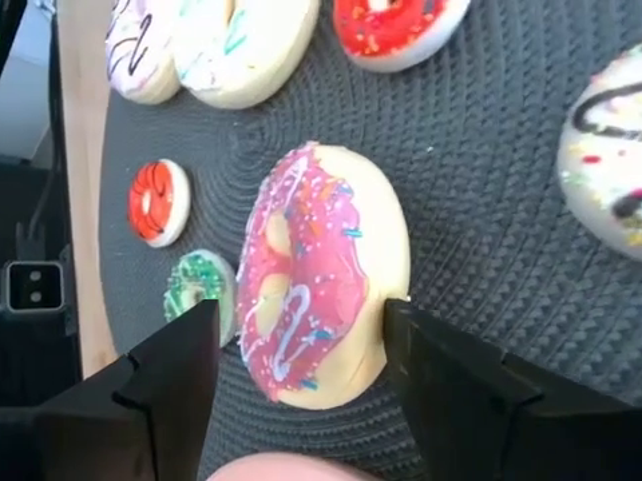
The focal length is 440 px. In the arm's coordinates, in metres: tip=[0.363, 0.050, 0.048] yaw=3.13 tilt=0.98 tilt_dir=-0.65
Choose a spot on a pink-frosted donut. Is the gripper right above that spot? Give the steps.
Pink-frosted donut: at (318, 273)
Where the gripper would land: (316, 317)
Offset right in the picture ≈ 0.000 m
Offset up in the picture ≈ 0.011 m
Picture right, in the arm's axes = (cos(yaw), sin(yaw)) = (cos(3.13), sin(3.13)) = (-1.000, 0.012)
Picture up, in the arm's axes = (-sin(yaw), cos(yaw)) = (-0.012, -1.000)
Move = offset right · picture right + offset up · picture up = 0.000 · (-1.000, 0.012) + 0.011 · (-0.012, -1.000) = (0.000, -0.011) m
Target = tip + move = (0.363, 0.050) + (0.000, -0.011) = (0.363, 0.039) m
Length of the move = √(0.000² + (-0.011)²) = 0.011 m
Lined up (within 0.02 m)? 0.011 < 0.02, so yes
